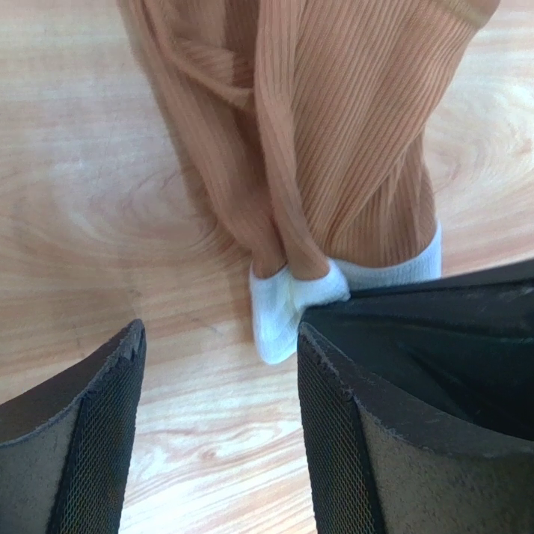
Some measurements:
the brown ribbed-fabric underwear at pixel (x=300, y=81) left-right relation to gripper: Right
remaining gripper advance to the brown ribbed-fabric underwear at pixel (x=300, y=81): 1.9 in
